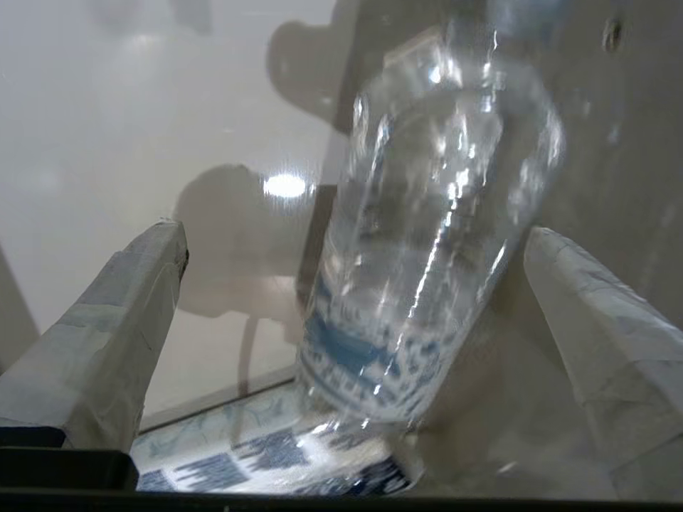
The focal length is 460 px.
In camera coordinates, the spot at (404, 454) has a depth of two hundred eighty-six millimetres.
The spot at (536, 169) is at a depth of one hundred fifty millimetres.
In the real scene, the spot at (64, 54) and the spot at (536, 169) are separated by one hundred eighty-two millimetres, point to point.
Depth-wise, of the spot at (129, 161) and the spot at (452, 192), the nearer is the spot at (452, 192).
In terms of distance to the camera, between the spot at (64, 54) and the spot at (34, 242) the larger belongs to the spot at (34, 242).
The spot at (378, 307) is at a depth of one hundred seventy millimetres.
As the crow flies, the spot at (129, 161) to the spot at (404, 454) is two hundred twenty-nine millimetres.
